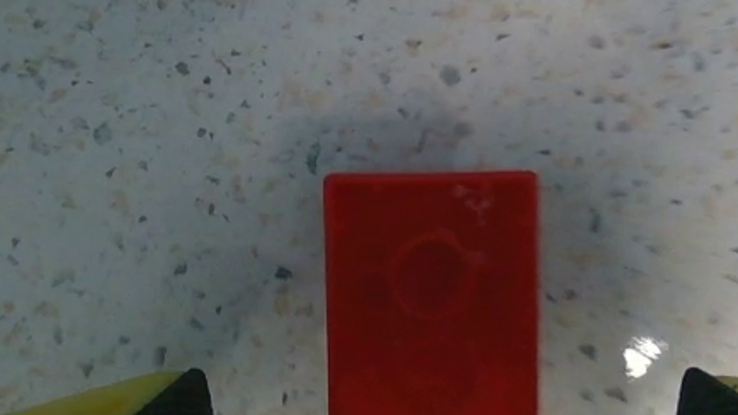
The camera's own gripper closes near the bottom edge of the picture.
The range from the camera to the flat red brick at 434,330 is 9.8 cm.
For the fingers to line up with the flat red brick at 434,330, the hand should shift 0.2 cm left.
